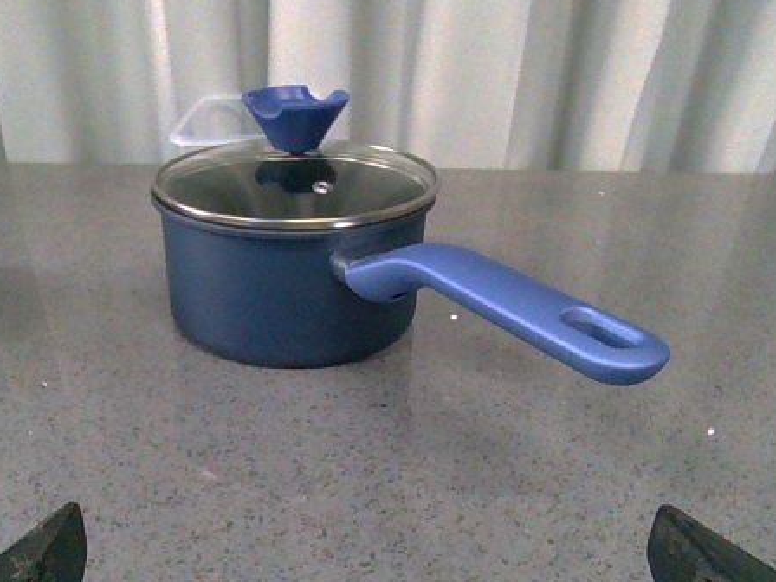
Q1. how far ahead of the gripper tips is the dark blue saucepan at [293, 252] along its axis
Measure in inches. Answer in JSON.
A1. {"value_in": 10.2}

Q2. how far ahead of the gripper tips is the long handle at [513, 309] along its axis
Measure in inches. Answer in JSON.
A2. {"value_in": 5.9}

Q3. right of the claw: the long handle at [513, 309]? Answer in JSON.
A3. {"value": true}

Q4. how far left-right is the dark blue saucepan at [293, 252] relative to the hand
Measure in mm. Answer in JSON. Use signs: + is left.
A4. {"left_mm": 11}

